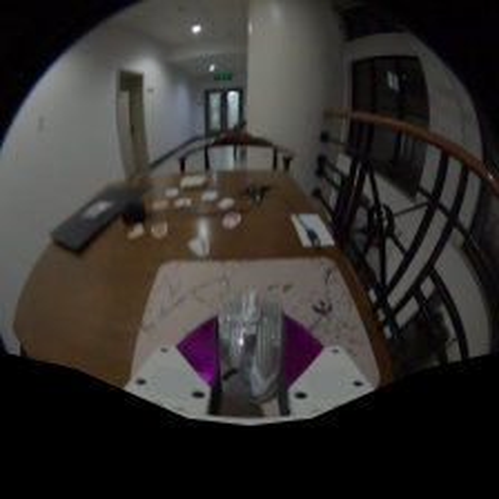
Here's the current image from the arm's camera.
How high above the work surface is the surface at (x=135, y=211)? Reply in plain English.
Measured up from the work surface, the surface at (x=135, y=211) is at 3 cm.
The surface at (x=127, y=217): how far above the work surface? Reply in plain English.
Relative to the work surface, the height of the surface at (x=127, y=217) is 2 cm.
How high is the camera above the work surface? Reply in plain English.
The lens's height over the work surface is 20 cm.
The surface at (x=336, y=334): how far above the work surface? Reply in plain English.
Measured up from the work surface, the surface at (x=336, y=334) is at 0 cm.
